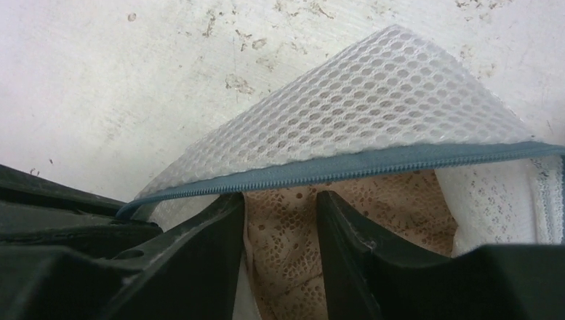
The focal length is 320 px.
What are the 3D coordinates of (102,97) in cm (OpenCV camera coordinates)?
(-12.6, -4.4, 22.0)

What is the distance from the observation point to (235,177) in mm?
97

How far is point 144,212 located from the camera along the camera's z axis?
5.12 inches

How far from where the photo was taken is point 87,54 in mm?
229

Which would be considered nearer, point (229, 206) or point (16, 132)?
point (229, 206)

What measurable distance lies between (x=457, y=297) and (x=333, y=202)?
8.8 centimetres

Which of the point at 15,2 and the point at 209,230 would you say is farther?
the point at 15,2

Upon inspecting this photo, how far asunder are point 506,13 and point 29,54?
33.6 centimetres

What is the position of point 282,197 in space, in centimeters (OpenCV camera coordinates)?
(0.0, 1.8, 15.5)

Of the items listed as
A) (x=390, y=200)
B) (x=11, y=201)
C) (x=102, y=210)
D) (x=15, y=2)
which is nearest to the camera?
(x=11, y=201)

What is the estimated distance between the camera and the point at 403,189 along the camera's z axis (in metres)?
0.152

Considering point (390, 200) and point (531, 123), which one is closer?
point (390, 200)

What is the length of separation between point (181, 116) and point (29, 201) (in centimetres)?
12.0

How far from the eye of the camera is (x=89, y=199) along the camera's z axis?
118 mm

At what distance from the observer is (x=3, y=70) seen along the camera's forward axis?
23.5cm

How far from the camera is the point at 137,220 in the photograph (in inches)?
5.09

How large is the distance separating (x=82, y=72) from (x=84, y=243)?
0.570 ft

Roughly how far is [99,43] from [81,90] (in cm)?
3.8

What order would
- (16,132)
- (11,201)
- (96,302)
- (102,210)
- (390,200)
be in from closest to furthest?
(96,302)
(11,201)
(102,210)
(390,200)
(16,132)

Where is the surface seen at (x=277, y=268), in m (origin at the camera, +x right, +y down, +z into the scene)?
(-0.002, 0.054, 0.159)

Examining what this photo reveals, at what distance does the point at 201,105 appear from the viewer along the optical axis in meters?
0.210

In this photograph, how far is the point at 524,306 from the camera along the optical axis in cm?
3.0

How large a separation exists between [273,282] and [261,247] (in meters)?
0.019
